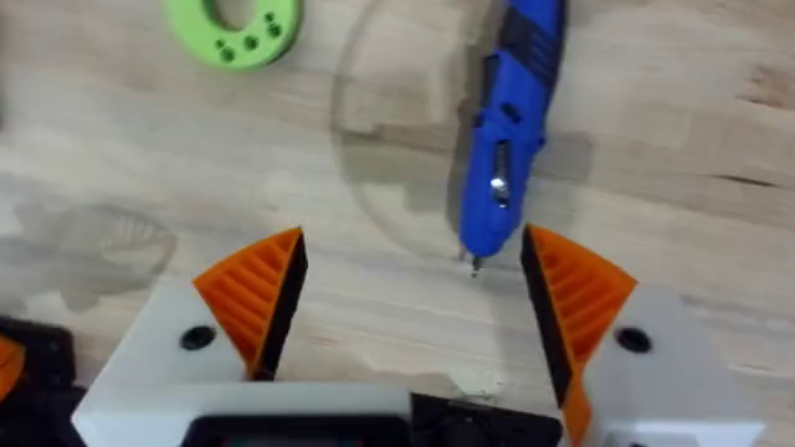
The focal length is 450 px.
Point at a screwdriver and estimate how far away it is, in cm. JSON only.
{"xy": [509, 124], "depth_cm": 31.3}
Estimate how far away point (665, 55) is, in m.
0.33
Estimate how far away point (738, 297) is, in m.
0.41
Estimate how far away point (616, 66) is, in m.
0.34
